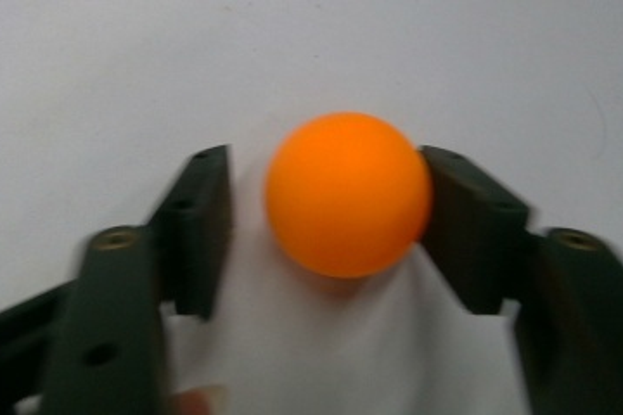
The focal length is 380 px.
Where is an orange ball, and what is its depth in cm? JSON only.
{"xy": [348, 182], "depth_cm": 8.1}
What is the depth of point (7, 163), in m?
0.11
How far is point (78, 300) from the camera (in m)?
0.06
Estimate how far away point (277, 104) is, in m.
0.13
